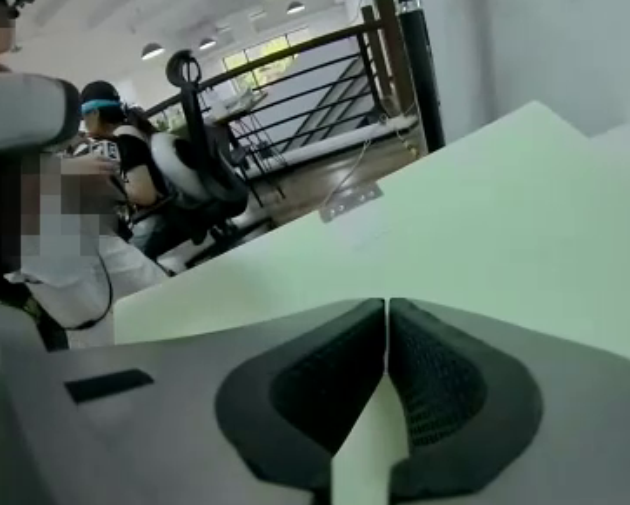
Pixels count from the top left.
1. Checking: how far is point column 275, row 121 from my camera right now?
Approx. 2.44 meters
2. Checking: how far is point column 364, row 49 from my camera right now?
Approx. 1.76 meters
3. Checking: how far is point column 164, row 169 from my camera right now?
Approx. 1.16 meters
